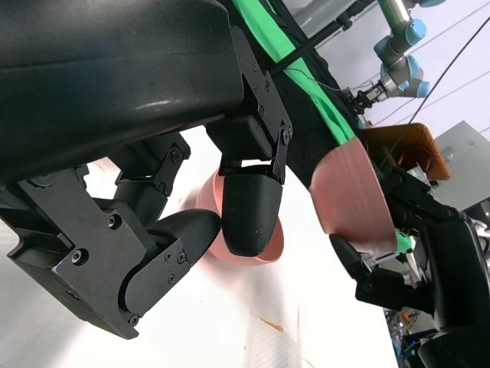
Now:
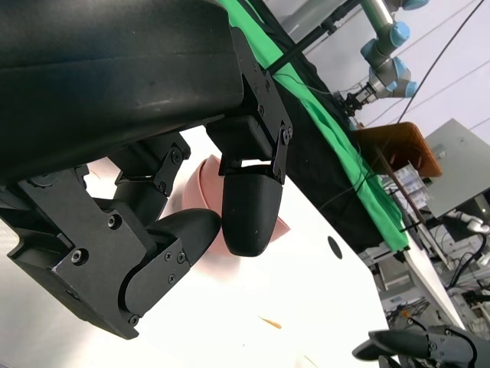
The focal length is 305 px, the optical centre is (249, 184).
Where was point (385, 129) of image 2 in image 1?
[395, 129]
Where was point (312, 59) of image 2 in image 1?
[324, 54]
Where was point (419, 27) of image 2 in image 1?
[435, 26]
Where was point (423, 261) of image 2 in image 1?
hidden
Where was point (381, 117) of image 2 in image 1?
[391, 116]
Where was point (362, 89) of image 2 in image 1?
[373, 87]
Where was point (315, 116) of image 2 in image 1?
[325, 112]
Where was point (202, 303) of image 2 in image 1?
[204, 305]
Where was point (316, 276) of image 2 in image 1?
[319, 278]
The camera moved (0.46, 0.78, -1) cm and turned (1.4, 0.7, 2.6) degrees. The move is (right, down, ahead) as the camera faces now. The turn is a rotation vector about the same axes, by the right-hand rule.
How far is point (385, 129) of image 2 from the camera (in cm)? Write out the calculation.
In image 1: (395, 129)
Lens distortion: small
With the camera's turn undone = (395, 129) rotated by (-1.4, -0.7, -2.6) degrees = (387, 131)
Disparity in x = 387 - 385 = 2 px, too small to triangulate
Depth by eye ≈ 114.3 cm
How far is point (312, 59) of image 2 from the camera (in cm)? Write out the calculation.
In image 1: (324, 54)
Lens distortion: small
With the camera's turn undone = (324, 54) rotated by (-1.4, -0.7, -2.6) degrees = (314, 60)
Disparity in x = 314 - 312 = 2 px, too small to triangulate
Depth by eye ≈ 176.9 cm
